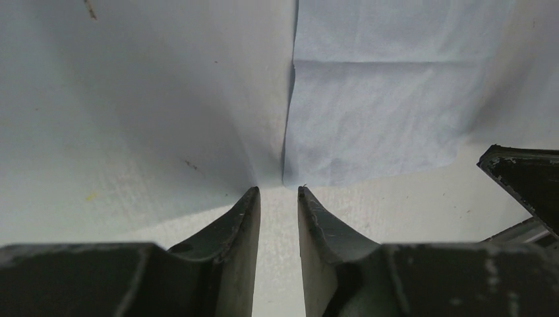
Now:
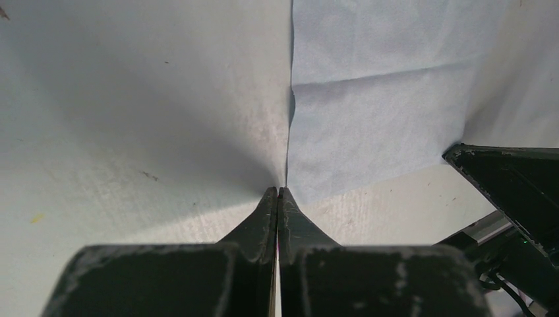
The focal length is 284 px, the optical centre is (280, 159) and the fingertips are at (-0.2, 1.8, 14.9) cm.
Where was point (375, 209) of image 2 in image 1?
[391, 214]
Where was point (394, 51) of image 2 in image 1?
[397, 39]
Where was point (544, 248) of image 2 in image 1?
out of view
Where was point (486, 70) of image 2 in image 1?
[490, 72]
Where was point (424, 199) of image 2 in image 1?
[438, 208]
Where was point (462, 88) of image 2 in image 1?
[464, 88]
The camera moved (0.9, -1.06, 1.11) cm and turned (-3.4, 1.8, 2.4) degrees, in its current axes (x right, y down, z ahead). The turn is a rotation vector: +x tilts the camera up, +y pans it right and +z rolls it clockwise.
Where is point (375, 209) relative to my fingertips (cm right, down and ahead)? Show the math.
In image 1: (391, 214)
Lens distortion: small
With the camera's turn undone = (391, 214) rotated by (3.4, -1.8, -2.4) degrees = (382, 192)
Disparity in y = 192 - 209 = -17 px
Pixels from centre = 192 - 159 = 33 px
Depth = (focal length * move down - pixels from centre * move ahead) / disparity = (284 * (-1.06) - 33 * 1.11) / (-17) = (-301.04 - 36.63) / (-17) = -337.67 / (-17) = 19.9 cm
Right of the camera = (x - centre x) * depth / focal length = (375 - 280) * 19.9 / 284 = 6.7 cm
Down from the camera = (y - centre y) * depth / focal length = (209 - 159) * 19.9 / 284 = 3.5 cm
From the fingertips = (right, down, depth) - fingertips = (6.7, 3.5, 19.9) - (-0.2, 1.8, 14.9) = (6.9, 1.7, 5.0) cm
Between the fingers? no
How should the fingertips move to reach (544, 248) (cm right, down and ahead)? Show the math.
In image 1: out of view, so can't triangulate
Depth by eye ~ 17.2 cm
Right of the camera = (x - centre x) * depth / focal length = (544 - 280) * 17.2 / 284 = 16.0 cm
Down from the camera = (y - centre y) * depth / focal length = (248 - 159) * 17.2 / 284 = 5.4 cm
From the fingertips = (right, down, depth) - fingertips = (16.0, 5.4, 17.2) - (-0.2, 1.8, 14.9) = (16.2, 3.6, 2.3) cm
Between the fingers? no
